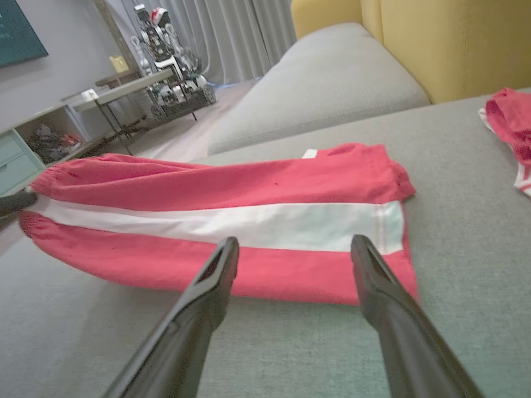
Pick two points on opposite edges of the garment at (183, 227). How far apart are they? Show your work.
True size ≈ 30.4 cm
Opposite edges: (25, 231), (405, 223)
Size in the image = √((405 - 25)² + (231 - 223)²) = 380 px
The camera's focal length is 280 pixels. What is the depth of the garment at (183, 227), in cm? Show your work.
Distance from the camera = focal length × true size / size in the image = 280 × 30.4 / 380 = 22.4 cm
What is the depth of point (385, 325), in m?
0.078
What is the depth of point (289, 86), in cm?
85.1
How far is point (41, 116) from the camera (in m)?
2.245
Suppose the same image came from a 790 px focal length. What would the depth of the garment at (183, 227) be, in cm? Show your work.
Distance from the camera = focal length × true size / size in the image = 790 × 30.4 / 380 = 63.2 cm
